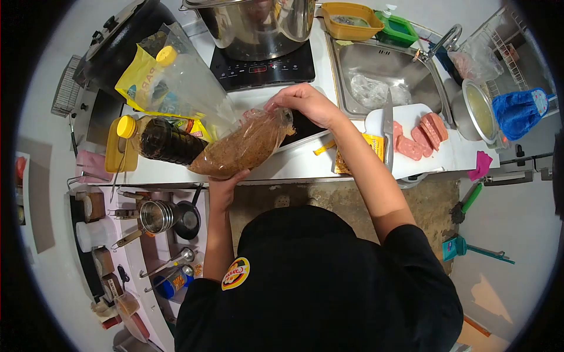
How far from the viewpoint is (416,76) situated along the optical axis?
526mm

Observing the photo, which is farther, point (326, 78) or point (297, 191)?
point (297, 191)

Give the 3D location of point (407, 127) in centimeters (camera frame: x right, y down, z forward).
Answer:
(33.6, -13.0, 42.6)

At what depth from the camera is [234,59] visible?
1.303ft

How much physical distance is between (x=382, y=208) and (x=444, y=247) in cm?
169.7

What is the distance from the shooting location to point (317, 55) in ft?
1.516

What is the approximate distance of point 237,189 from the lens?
1.249 metres

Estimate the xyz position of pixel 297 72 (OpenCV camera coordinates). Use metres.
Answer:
(0.023, -0.302, 0.483)

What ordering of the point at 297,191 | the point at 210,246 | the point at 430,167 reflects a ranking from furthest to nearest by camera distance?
the point at 297,191 → the point at 430,167 → the point at 210,246

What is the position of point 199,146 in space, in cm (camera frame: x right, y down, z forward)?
(-20.5, -5.9, 37.2)

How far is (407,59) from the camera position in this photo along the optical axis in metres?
0.500

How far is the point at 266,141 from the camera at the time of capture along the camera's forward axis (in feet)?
1.079

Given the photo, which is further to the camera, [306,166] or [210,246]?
[306,166]

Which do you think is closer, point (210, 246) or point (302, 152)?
point (210, 246)

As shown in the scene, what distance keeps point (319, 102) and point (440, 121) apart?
406 millimetres

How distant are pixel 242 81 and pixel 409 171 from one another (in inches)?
24.15

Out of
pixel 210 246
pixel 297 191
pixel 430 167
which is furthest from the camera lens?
pixel 297 191

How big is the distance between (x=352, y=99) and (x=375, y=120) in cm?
9.3

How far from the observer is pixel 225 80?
611 mm

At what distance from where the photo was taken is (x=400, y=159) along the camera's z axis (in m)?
0.419

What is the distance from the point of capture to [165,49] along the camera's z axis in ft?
0.593

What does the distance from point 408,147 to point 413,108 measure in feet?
0.443

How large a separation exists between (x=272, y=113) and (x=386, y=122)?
1.012ft
